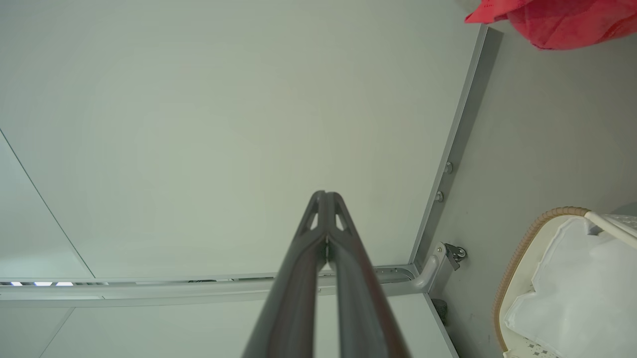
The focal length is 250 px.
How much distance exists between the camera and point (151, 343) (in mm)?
611

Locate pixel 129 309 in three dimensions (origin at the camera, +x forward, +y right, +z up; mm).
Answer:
(679, -542, -379)

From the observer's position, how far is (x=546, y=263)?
376 millimetres

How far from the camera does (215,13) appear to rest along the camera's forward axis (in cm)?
49.7

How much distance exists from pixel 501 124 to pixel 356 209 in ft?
1.47

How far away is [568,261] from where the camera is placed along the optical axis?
0.36m

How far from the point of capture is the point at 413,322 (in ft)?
2.38

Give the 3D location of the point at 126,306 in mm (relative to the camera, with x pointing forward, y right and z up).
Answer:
(687, -558, -375)

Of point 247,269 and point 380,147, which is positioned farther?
point 247,269

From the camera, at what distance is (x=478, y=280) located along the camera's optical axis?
67.0cm

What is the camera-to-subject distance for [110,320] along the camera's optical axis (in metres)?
0.65

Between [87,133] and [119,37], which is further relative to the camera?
[87,133]

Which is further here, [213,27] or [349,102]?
[349,102]

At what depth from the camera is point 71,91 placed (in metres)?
0.52

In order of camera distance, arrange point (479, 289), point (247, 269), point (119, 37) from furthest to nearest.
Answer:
point (247, 269)
point (479, 289)
point (119, 37)

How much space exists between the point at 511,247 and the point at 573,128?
290mm

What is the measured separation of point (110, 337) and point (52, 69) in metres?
0.67

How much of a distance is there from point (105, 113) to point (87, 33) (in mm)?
167

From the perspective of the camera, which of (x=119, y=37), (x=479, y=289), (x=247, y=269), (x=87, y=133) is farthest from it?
(x=247, y=269)

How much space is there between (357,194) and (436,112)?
0.32 meters

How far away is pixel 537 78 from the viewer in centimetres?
49.0

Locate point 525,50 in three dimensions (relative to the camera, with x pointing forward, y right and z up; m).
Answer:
(0.512, 0.452, 0.278)

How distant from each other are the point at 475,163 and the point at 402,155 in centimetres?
20.0
